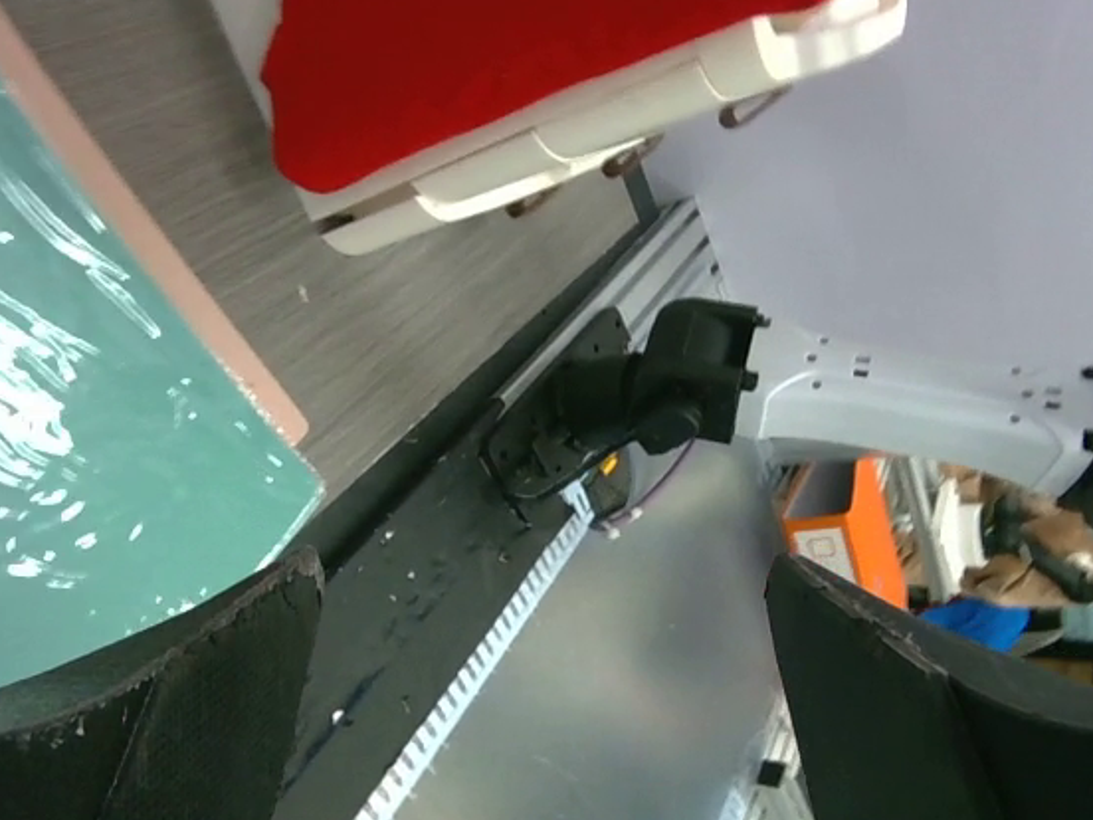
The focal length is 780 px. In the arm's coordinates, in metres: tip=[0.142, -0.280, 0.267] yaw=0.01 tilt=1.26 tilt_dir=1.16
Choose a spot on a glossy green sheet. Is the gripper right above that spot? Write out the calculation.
Glossy green sheet: pixel (113, 480)
Going straight down, the gripper lands at: (57, 585)
Error right in the image ≈ 0.016 m
Error up in the image ≈ 0.043 m
Image right, in the arm's axes = (cos(yaw), sin(yaw)) = (cos(0.01), sin(0.01)) = (1.000, 0.010)
Image up, in the arm's axes = (-sin(yaw), cos(yaw)) = (-0.010, 1.000)
Move = error right × image right + error up × image up = 0.016 × (1.000, 0.010) + 0.043 × (-0.010, 1.000) = (0.016, 0.043) m
Target = tip + move = (0.142, -0.280) + (0.016, 0.043) = (0.158, -0.237) m
Distance to move = √(0.016² + 0.043²) = 0.046 m
Lined up (within 0.02 m)? 0.046 ≥ 0.02, so no
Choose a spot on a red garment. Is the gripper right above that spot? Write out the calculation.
Red garment: pixel (377, 74)
Going straight down, the gripper lands at: (57, 585)
Error right in the image ≈ 0.067 m
Error up in the image ≈ 0.216 m
Image right, in the arm's axes = (cos(yaw), sin(yaw)) = (cos(0.01), sin(0.01)) = (1.000, 0.010)
Image up, in the arm's axes = (-sin(yaw), cos(yaw)) = (-0.010, 1.000)
Move = error right × image right + error up × image up = 0.067 × (1.000, 0.010) + 0.216 × (-0.010, 1.000) = (0.065, 0.217) m
Target = tip + move = (0.142, -0.280) + (0.065, 0.217) = (0.207, -0.063) m
Distance to move = √(0.065² + 0.217²) = 0.227 m
Lined up (within 0.02 m)? 0.227 ≥ 0.02, so no
